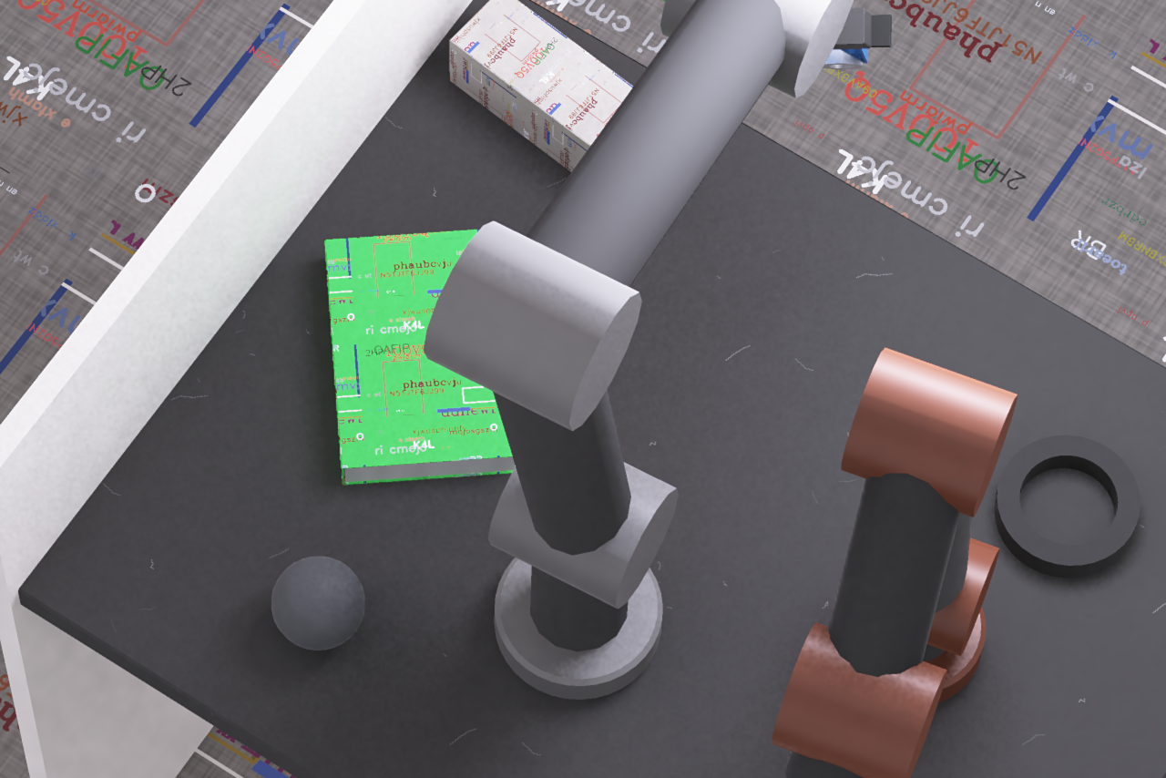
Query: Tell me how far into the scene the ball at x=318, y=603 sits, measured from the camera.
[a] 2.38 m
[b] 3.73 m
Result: b
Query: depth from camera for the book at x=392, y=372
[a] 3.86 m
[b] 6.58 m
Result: a
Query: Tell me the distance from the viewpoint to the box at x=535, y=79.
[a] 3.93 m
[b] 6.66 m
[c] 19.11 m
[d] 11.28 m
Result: a
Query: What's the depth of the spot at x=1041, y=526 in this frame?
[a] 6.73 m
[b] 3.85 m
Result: b
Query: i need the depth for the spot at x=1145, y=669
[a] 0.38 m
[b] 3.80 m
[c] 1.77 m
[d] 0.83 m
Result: b
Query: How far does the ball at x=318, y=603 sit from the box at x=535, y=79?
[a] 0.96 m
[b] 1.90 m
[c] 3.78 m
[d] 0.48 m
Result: d
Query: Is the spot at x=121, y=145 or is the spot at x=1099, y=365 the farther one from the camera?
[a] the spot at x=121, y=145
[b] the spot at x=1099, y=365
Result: a
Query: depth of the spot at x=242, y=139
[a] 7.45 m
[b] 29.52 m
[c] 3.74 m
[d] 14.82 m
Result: c
